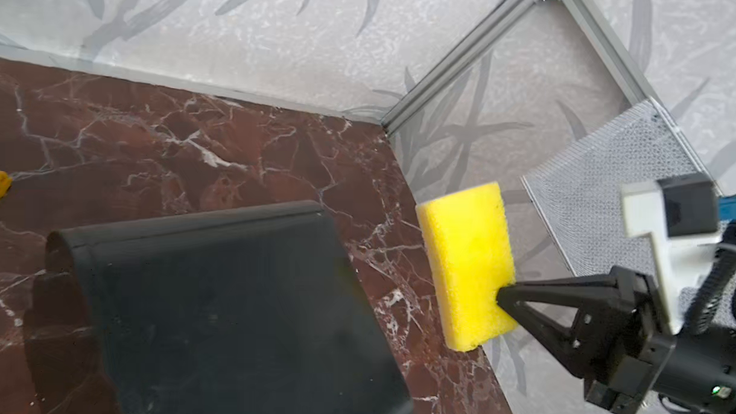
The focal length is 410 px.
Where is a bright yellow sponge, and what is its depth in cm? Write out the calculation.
Location: (461, 220)
Opposite edges: (456, 193), (488, 339)
Size in the image = sqrt((488 - 456)^2 + (339 - 193)^2) = 149 px
True size ≈ 11.5 cm
Distance = focal length * true size / size in the image = 410 * 11.5 / 149 = 31.6 cm
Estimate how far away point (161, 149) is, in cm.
48.3
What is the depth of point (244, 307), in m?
0.24
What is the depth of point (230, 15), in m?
0.52
